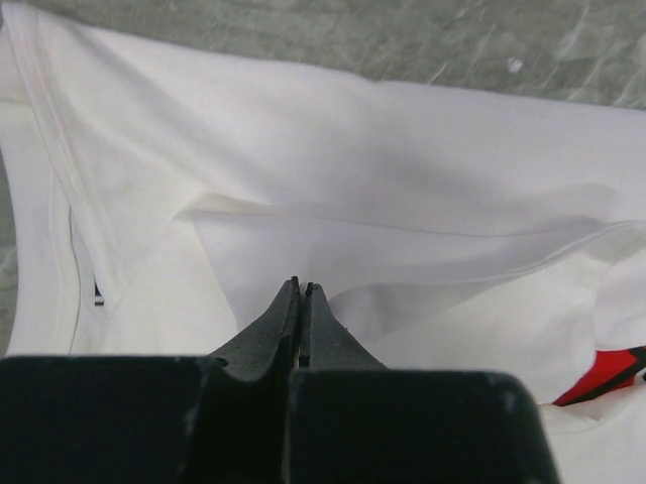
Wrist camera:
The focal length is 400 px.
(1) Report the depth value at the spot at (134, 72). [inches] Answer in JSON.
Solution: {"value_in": 7}
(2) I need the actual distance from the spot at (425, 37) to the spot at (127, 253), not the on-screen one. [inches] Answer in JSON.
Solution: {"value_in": 7}
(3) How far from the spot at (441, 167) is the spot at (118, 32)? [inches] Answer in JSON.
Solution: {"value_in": 6}
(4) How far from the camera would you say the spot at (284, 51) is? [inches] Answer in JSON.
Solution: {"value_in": 7}
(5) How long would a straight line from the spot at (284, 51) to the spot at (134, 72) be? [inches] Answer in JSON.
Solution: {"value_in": 3}
